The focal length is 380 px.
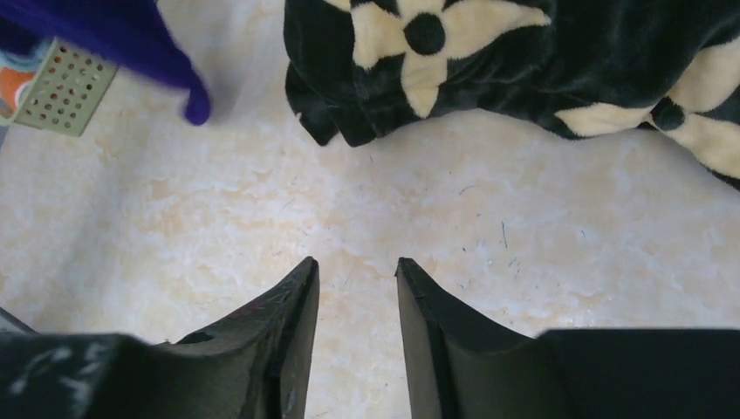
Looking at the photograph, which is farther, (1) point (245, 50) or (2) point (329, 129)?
(1) point (245, 50)

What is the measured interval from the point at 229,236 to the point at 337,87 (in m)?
0.217

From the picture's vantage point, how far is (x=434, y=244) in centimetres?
36.6

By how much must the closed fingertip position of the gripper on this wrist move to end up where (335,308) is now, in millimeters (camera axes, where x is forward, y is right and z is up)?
(238, -32, -78)

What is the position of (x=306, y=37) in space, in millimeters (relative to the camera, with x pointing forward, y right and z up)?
(318, -54, 147)

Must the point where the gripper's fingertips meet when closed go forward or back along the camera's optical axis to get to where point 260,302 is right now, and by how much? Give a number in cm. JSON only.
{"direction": "back", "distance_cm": 5.1}

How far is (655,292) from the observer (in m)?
0.309

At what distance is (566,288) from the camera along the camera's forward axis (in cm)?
32.8

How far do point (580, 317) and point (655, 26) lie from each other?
0.226 metres

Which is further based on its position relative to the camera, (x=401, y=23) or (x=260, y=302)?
(x=401, y=23)

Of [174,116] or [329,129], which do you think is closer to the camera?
[329,129]

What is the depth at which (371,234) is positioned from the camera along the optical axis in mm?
386

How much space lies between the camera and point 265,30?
458 mm

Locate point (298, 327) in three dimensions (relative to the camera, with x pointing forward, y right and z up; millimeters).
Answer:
(100, -19, -31)

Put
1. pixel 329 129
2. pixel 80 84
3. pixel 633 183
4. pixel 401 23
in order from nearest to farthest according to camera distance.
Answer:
pixel 401 23 → pixel 633 183 → pixel 329 129 → pixel 80 84

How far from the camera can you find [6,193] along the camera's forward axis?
55.9cm

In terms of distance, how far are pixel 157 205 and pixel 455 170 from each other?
367 millimetres

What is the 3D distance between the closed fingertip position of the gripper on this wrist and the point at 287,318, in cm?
6.3

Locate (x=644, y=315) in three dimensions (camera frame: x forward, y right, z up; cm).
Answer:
(30.9, 22.7, -8.6)

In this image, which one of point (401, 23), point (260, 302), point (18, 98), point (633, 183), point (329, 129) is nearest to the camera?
point (260, 302)

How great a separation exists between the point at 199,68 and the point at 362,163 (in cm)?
26.2

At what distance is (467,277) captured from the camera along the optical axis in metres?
0.354

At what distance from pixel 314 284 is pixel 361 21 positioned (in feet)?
0.699

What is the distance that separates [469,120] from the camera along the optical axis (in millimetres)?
372

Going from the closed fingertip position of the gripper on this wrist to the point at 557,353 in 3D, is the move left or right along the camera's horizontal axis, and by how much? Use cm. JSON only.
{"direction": "right", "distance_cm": 2.1}

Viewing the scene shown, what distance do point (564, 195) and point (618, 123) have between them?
3.09 inches

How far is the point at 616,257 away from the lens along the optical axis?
32.0cm
